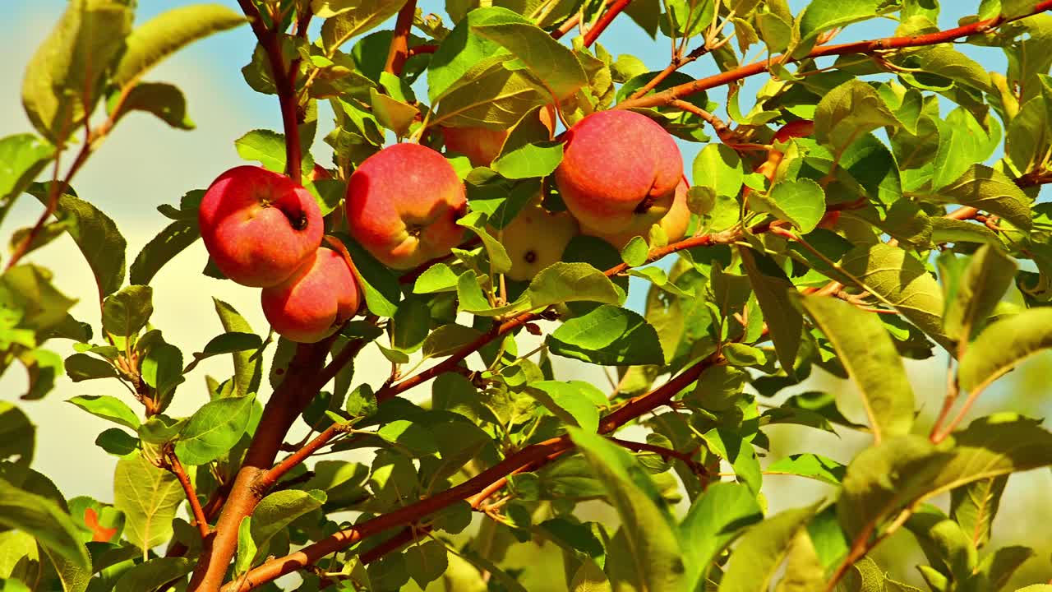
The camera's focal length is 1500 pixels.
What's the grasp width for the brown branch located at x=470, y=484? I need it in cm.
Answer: 1.0 centimeters
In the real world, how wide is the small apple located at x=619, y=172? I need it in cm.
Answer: 6.8 centimeters
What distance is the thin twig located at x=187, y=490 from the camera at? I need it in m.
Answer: 0.868 meters
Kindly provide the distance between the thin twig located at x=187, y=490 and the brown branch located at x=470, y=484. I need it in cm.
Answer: 16.4 centimeters
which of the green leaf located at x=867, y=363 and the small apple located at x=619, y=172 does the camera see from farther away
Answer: The small apple
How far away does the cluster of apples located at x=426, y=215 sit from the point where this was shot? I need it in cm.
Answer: 82.6 centimeters
